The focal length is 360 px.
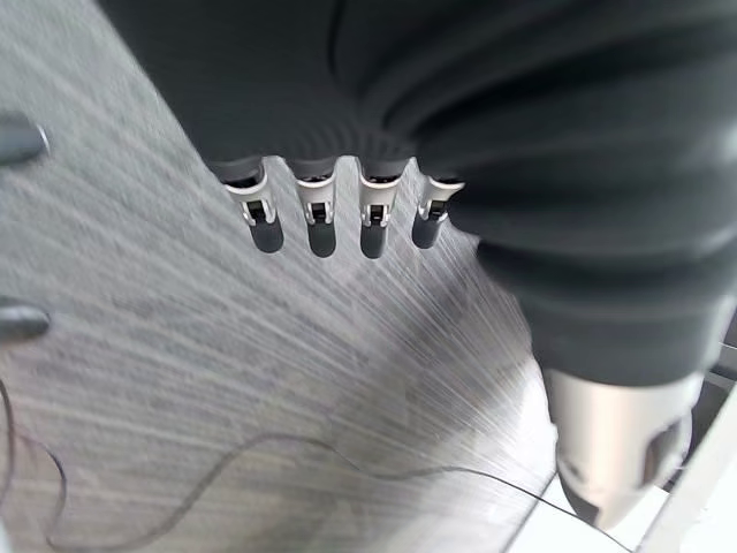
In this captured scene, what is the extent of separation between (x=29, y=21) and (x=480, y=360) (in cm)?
144.3

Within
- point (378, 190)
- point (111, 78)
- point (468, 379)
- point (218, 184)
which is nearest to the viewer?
point (378, 190)

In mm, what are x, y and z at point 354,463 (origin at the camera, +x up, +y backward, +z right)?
(-532, -1151, -72)

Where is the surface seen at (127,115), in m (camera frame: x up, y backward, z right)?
(0.250, -0.491, -0.342)

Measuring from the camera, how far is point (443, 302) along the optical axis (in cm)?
113.3

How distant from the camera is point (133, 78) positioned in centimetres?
47.9

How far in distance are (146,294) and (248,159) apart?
62.2 centimetres

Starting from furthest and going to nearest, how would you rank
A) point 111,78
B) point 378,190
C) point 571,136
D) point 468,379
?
point 468,379
point 111,78
point 378,190
point 571,136

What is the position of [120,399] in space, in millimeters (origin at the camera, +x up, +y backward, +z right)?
(-181, -641, -457)

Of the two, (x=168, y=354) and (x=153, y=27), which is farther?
(x=168, y=354)

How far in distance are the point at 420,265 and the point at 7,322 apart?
2.684ft

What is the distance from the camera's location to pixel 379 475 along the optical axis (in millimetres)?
1273

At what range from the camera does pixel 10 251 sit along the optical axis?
48.3cm

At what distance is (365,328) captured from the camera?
94.8 cm

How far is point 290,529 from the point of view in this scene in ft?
3.485

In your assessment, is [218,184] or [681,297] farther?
[218,184]

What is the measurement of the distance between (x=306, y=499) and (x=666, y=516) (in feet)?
2.855

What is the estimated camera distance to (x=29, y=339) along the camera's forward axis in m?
0.527

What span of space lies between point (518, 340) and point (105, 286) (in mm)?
1496

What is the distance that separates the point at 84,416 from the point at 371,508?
1.029 metres

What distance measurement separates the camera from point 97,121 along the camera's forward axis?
47.6cm

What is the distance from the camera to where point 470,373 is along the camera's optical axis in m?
1.423

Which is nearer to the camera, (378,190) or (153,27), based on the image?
(153,27)
